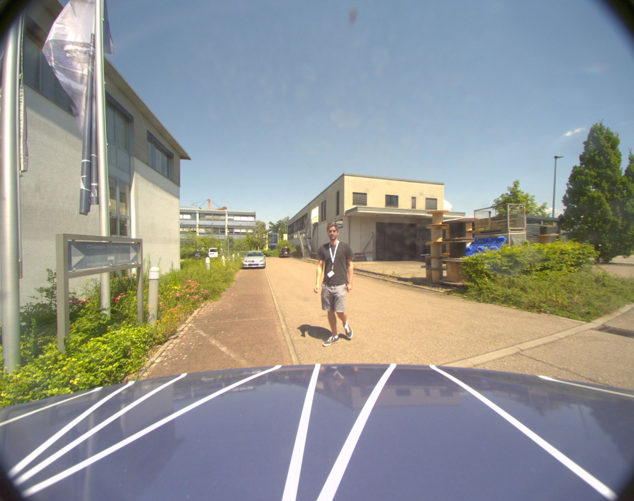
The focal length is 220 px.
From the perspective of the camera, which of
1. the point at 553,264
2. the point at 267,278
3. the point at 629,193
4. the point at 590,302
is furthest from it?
the point at 629,193

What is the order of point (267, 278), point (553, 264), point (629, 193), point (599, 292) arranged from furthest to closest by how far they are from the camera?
point (629, 193), point (267, 278), point (553, 264), point (599, 292)

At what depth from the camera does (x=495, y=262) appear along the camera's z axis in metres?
6.33

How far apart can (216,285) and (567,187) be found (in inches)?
934

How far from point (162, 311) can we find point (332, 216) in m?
23.5

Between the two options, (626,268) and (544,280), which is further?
(626,268)

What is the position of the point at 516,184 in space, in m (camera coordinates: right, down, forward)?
(19.96, -6.92, 22.38)

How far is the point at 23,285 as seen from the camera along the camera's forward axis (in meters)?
6.28

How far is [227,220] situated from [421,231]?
135 ft

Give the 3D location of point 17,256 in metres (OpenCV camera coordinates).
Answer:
(-8.27, 0.10, 6.13)

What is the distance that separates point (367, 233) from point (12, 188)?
23.0 meters

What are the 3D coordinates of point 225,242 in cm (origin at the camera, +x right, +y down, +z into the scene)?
(-1761, -202, 4232)

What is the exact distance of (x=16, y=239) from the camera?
611cm

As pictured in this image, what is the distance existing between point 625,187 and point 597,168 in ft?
6.28

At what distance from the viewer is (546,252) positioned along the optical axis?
7.29 metres

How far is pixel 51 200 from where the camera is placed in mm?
7058

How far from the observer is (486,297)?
6.03 m

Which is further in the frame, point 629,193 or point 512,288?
point 629,193

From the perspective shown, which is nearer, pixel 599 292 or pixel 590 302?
pixel 590 302

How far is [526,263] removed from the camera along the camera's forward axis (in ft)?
21.6

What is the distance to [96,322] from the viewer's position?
3302mm

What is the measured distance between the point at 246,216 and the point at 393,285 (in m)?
47.6

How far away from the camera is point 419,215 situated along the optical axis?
21.8 meters
